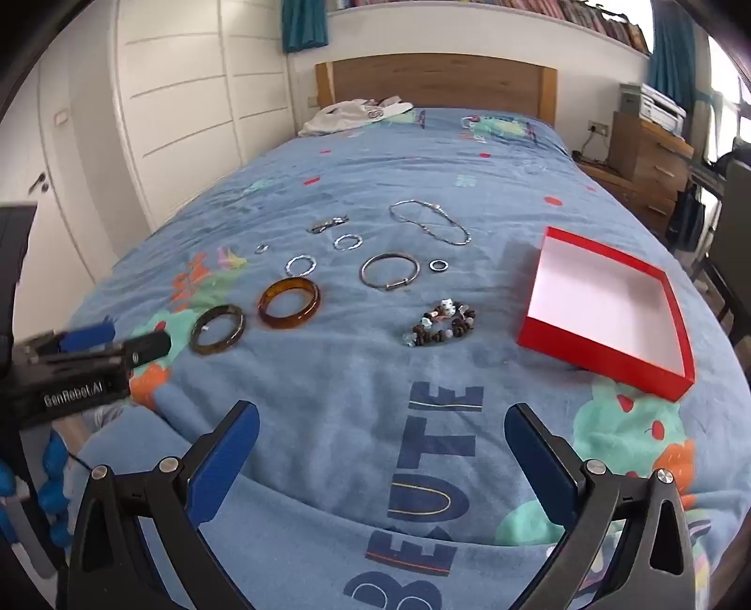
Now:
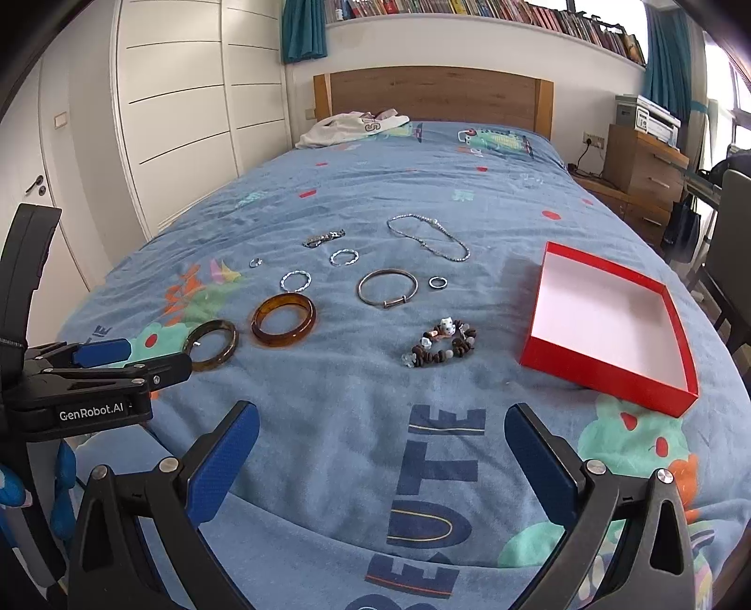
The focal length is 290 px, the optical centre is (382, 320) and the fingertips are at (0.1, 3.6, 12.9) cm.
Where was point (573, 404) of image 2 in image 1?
[569, 384]
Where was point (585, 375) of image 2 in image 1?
[582, 357]
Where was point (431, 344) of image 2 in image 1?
[431, 324]
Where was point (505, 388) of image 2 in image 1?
[503, 367]
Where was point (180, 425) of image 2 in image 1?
[189, 406]
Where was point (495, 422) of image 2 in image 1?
[493, 400]
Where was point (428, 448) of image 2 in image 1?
[427, 423]
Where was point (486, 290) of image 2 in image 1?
[486, 273]
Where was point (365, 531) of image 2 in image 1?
[366, 504]
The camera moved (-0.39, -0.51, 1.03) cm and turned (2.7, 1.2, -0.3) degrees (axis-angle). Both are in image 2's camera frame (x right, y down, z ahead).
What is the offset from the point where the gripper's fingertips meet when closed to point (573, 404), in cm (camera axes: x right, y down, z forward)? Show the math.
Same point in image 1: (569, 384)
Lens distortion: too large to triangulate
Depth by eye ≈ 20.1 cm
Right of the camera ≈ 16.3 cm
Down from the camera ≈ 7.2 cm
Offset = (right, down, depth) - fingertips = (16.3, 7.2, 20.1) - (0.1, 3.6, 12.9) = (16.2, 3.6, 7.2) cm
Is that point where the fingertips would close? no
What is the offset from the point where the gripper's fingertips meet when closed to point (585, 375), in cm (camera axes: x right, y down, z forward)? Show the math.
Same point in image 1: (582, 357)
Lens distortion: too large to triangulate
Depth by eye ≈ 20.8 cm
Right of the camera ≈ 18.1 cm
Down from the camera ≈ 4.9 cm
Offset = (right, down, depth) - fingertips = (18.1, 4.9, 20.8) - (0.1, 3.6, 12.9) = (18.0, 1.3, 7.9) cm
Is that point where the fingertips would close? no
